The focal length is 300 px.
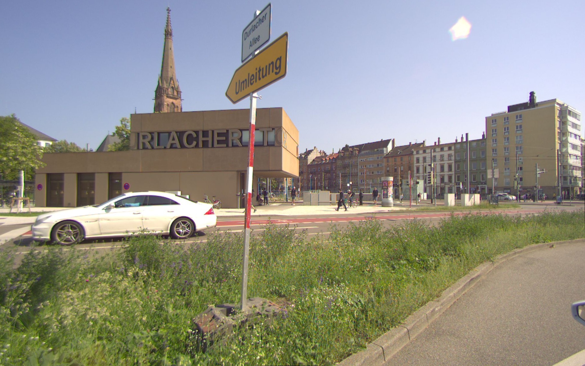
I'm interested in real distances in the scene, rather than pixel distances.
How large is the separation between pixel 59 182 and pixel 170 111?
11897 mm

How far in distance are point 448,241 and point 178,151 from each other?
22188mm

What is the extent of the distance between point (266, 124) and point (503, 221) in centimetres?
1725

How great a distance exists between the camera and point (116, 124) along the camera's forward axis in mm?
72858

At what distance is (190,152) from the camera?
2402 centimetres

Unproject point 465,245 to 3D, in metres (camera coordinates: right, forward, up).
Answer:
(3.46, 6.10, -1.18)

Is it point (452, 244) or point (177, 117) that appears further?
point (177, 117)

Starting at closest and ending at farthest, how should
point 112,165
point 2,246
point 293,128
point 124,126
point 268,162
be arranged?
point 2,246
point 268,162
point 112,165
point 293,128
point 124,126

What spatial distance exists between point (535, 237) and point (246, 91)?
354 inches

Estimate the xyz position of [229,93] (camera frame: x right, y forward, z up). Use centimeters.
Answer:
(-67, 308, 90)

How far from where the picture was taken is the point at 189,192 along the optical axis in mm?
23949

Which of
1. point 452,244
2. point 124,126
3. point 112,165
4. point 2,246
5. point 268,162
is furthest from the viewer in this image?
point 124,126

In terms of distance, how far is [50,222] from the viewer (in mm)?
7664

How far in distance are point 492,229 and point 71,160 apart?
99.1 ft

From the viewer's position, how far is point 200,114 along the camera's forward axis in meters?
24.0

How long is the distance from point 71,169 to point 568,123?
104950mm

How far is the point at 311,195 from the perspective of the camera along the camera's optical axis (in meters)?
31.3

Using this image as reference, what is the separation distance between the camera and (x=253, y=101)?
2.68 meters

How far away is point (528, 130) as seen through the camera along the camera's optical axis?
7873 centimetres

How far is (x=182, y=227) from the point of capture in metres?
9.26

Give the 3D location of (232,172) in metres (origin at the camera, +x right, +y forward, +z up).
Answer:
(-4.88, 23.45, 0.93)

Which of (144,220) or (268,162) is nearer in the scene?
(144,220)

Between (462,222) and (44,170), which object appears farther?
(44,170)
